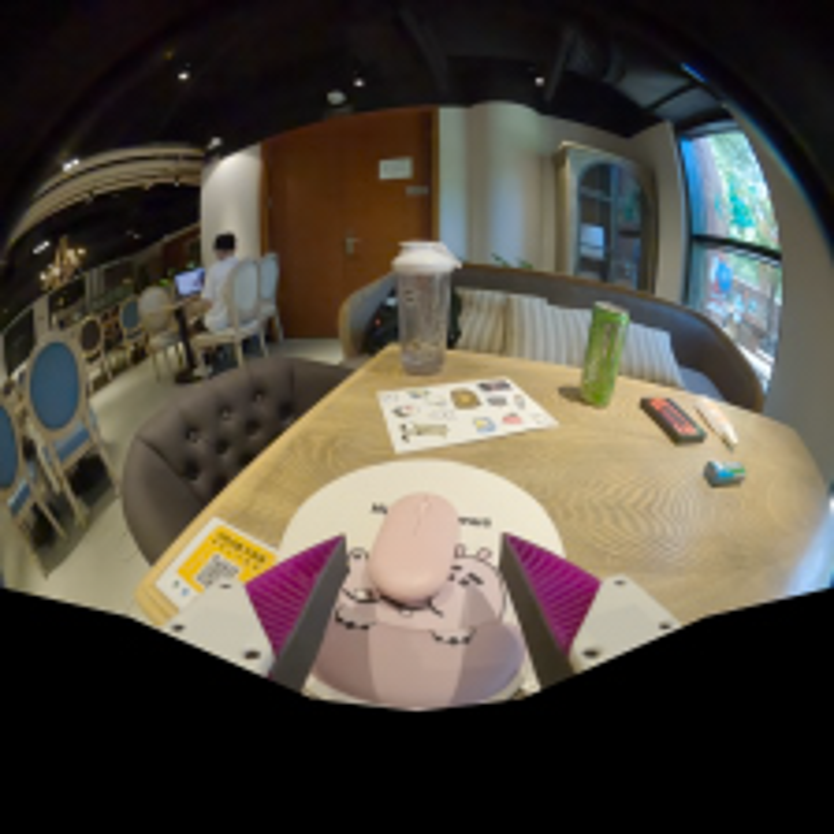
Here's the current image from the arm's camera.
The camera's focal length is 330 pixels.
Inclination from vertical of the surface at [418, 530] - 86 degrees
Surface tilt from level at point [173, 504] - 58 degrees
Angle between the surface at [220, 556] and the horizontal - 1 degree
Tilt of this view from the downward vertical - 60 degrees
